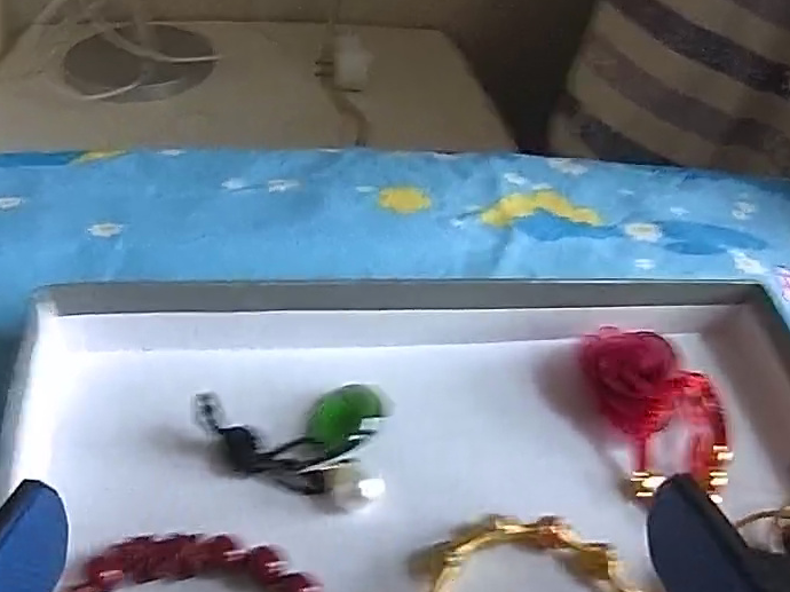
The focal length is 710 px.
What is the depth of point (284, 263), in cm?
28.0
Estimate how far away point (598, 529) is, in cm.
21.8
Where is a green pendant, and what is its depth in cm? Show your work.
Location: (345, 416)
Edges: (324, 448), (367, 385)
Size in pixels = sqrt((367 - 324)**2 + (448 - 385)**2) = 76 px
True size ~ 2.6 cm
Distance = focal length * true size / size in pixels = 710 * 2.6 / 76 = 24.3 cm
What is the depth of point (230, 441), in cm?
21.4
